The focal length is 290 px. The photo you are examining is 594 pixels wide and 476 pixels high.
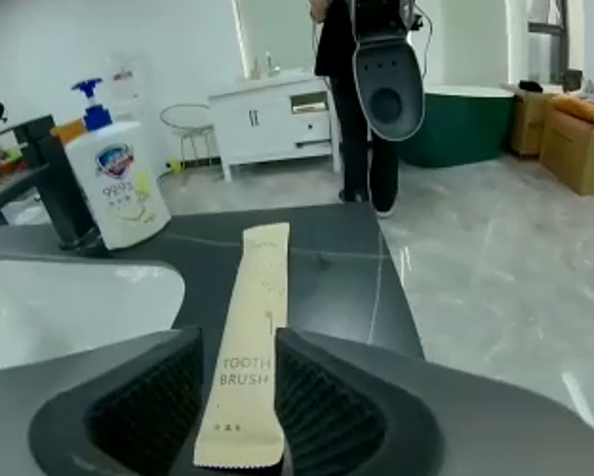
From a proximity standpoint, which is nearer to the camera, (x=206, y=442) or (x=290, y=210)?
(x=206, y=442)

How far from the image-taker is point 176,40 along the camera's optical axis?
7.116ft

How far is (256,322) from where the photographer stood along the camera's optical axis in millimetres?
225

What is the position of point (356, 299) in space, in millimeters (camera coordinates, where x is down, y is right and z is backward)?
(50, 49, -239)

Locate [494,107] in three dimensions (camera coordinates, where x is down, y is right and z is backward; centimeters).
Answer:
(-92.4, 155.7, -193.6)

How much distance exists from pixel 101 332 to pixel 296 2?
2.852 meters

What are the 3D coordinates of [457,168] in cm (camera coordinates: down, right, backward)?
(-50.4, 128.0, -215.7)

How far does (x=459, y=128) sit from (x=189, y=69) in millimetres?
2432

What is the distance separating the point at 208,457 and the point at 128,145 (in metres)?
0.303

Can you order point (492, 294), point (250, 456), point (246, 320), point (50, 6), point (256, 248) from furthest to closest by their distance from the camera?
point (50, 6)
point (492, 294)
point (256, 248)
point (246, 320)
point (250, 456)

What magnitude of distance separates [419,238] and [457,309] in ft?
1.627

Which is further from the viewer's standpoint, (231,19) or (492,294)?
(231,19)

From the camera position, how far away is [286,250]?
28.5 centimetres

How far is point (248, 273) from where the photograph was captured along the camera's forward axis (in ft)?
0.878

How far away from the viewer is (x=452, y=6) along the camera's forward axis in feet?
6.749

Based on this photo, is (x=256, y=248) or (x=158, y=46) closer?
(x=256, y=248)

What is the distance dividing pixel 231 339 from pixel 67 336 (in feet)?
0.591

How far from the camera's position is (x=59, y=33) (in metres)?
1.952

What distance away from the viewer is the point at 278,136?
2.250m

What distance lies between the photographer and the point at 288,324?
0.740 ft

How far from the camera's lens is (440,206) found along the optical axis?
5.827 ft

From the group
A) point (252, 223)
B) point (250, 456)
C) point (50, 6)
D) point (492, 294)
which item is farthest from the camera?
point (50, 6)

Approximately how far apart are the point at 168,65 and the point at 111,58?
0.674 meters
